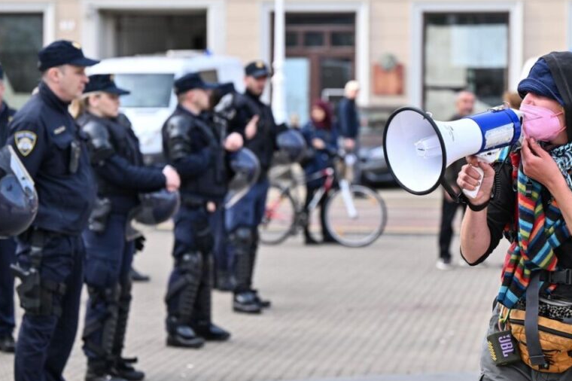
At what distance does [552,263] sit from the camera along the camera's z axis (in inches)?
161

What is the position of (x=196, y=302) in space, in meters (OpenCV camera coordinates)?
(-0.66, 0.81, 9.92)

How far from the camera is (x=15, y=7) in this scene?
96.3 feet

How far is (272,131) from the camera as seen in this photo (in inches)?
463

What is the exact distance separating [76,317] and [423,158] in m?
3.69

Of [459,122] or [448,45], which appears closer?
[459,122]

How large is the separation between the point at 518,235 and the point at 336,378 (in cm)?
465

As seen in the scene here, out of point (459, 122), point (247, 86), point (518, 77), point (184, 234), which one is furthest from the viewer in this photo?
point (518, 77)

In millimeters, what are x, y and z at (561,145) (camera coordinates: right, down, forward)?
(819, -133, 4041)

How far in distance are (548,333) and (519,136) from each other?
2.00ft

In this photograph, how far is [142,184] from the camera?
8203 millimetres

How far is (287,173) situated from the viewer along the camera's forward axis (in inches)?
652

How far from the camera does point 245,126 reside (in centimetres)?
1152

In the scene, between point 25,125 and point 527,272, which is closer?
point 527,272

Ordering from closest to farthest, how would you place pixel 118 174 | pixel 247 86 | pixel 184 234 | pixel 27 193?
pixel 27 193 < pixel 118 174 < pixel 184 234 < pixel 247 86

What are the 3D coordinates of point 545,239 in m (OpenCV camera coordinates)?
(0.78, 0.15, 4.07)

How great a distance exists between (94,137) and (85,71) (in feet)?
3.04

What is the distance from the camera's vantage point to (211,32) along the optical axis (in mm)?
28612

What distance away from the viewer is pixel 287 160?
41.7 ft

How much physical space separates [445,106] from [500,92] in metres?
1.18

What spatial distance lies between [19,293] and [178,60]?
14.7 meters

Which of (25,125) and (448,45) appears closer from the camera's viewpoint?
(25,125)

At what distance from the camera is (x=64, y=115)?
280 inches
